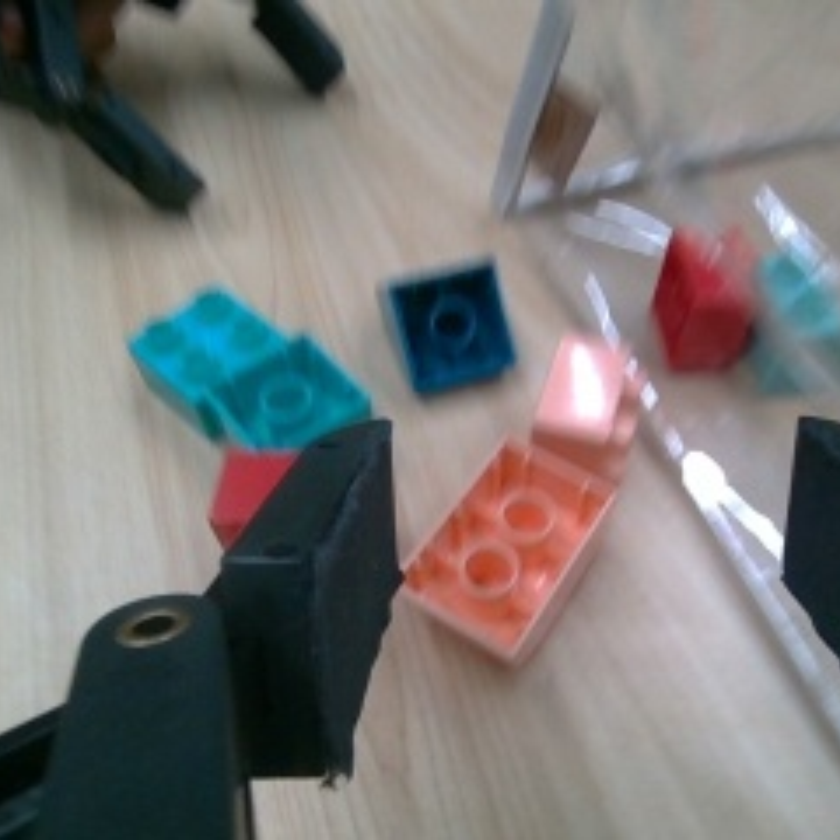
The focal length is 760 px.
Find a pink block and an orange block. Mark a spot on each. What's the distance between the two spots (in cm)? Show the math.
Pink block: at (586, 393), depth ≈ 19.0 cm
Orange block: at (512, 540), depth ≈ 17.4 cm
Gap in the image plane ≈ 3.9 cm
Depth gap = 19.0 − 17.4 = 1.6 cm
Straight-line distance = √(gap in the image plane² + depth gap²) = √(3.9² + 1.6²) = 4.2 cm
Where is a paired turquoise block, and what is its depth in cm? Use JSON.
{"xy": [243, 372], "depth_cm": 19.9}
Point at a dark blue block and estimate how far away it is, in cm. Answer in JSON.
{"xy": [446, 323], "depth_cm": 22.3}
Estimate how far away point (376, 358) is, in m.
0.234
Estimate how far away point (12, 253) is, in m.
0.253
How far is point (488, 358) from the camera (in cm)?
22.6
